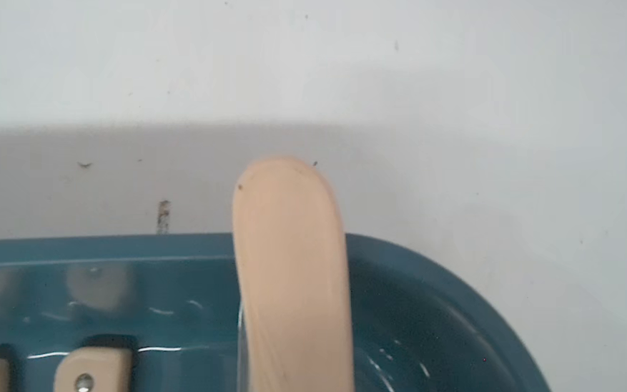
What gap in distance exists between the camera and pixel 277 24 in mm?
210

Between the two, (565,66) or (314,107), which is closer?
(314,107)

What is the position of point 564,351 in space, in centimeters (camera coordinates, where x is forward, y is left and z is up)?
(18.3, -8.8, -5.2)

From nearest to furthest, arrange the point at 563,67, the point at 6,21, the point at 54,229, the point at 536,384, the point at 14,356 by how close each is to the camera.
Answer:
the point at 536,384 < the point at 14,356 < the point at 54,229 < the point at 6,21 < the point at 563,67

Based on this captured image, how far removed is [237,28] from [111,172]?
0.079 meters

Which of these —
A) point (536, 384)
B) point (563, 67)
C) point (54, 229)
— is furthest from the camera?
point (563, 67)

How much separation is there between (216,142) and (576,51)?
164 millimetres

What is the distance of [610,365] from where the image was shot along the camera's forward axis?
18.4 cm

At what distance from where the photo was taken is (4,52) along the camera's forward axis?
0.183m

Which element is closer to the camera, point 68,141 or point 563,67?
point 68,141

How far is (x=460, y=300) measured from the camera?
0.113 m

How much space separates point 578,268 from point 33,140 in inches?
8.34

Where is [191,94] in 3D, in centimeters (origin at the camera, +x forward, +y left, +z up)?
(19.1, 5.0, 3.8)

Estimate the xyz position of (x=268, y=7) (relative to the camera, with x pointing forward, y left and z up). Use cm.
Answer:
(21.2, 2.1, 7.6)

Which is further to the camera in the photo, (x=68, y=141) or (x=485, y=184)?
(x=485, y=184)

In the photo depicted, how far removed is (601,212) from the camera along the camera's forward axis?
206mm

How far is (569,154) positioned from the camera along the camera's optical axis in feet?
0.696

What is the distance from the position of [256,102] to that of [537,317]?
12.9cm

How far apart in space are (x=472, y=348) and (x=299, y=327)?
1.90 inches

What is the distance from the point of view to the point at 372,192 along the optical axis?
0.625ft

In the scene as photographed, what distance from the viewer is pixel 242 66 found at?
200 millimetres

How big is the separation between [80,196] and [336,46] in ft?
0.393

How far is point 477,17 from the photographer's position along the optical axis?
230 millimetres
